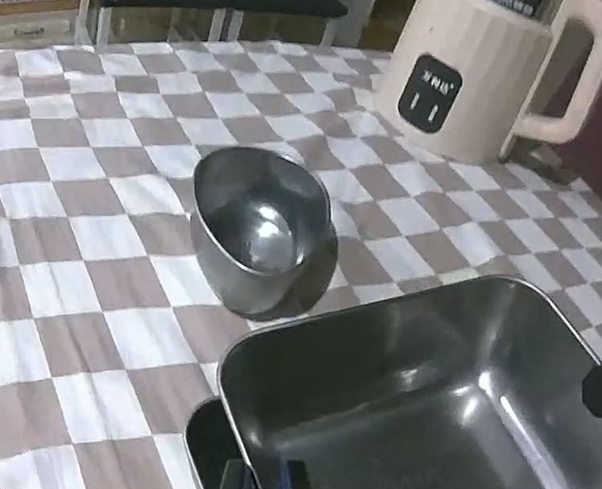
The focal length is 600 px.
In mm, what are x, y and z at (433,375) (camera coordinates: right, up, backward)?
(52, -50, -227)

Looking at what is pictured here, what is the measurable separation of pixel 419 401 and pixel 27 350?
19.4 cm

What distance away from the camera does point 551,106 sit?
21.05 inches

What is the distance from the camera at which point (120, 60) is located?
1.706ft

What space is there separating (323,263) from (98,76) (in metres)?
0.268

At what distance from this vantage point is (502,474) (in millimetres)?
206

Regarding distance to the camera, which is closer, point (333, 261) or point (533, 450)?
point (533, 450)

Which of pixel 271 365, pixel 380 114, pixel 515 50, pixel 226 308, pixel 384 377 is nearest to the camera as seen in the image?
pixel 271 365

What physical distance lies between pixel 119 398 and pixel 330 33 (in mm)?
1916

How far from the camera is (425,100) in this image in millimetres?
532

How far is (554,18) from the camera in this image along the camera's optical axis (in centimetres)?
47.2

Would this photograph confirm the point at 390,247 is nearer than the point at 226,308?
No

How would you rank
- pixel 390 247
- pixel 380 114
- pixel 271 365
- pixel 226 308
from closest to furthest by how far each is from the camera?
1. pixel 271 365
2. pixel 226 308
3. pixel 390 247
4. pixel 380 114

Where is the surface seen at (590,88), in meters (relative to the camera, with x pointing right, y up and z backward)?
(0.256, 0.146, -0.481)

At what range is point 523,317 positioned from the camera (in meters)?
0.223

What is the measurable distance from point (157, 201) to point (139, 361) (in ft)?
0.427

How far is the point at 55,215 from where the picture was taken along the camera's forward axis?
0.357 m

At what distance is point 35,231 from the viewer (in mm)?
341

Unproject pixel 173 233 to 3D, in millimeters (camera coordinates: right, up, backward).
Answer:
(-80, 8, -373)

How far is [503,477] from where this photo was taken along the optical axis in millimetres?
206

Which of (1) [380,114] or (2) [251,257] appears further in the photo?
(1) [380,114]

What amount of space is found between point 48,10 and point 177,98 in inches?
65.12

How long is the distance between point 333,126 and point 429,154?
9.4 centimetres
